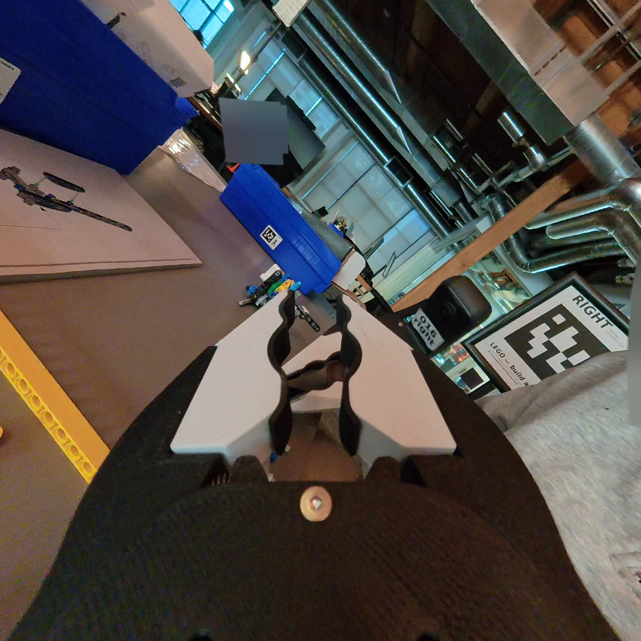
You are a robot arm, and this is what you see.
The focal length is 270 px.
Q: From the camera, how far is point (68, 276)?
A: Measured from the camera, point (68, 276) is 15.3 centimeters away.
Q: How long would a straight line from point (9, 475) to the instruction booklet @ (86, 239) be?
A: As the crow flies, point (9, 475) to the instruction booklet @ (86, 239) is 14.8 centimeters.
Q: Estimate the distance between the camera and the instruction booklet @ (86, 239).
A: Relative to the camera, the instruction booklet @ (86, 239) sits at a depth of 17.8 centimeters.
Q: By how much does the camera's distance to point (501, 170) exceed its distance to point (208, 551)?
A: Measured from the camera, point (501, 170) sits behind point (208, 551) by 316.6 centimeters.
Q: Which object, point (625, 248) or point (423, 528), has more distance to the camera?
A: Measured from the camera, the farther of point (625, 248) and point (423, 528) is point (625, 248).
